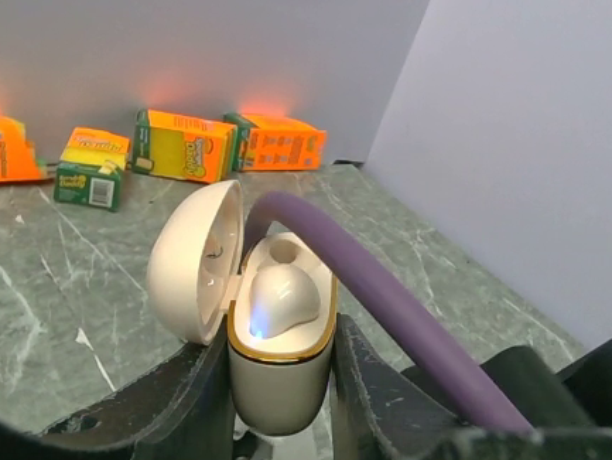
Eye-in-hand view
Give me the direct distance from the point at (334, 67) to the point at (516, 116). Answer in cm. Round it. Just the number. 30
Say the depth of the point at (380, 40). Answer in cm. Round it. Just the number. 94
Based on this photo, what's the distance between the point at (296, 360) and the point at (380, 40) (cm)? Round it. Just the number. 91
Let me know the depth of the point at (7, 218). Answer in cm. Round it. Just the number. 60
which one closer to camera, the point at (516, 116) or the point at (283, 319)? point at (283, 319)
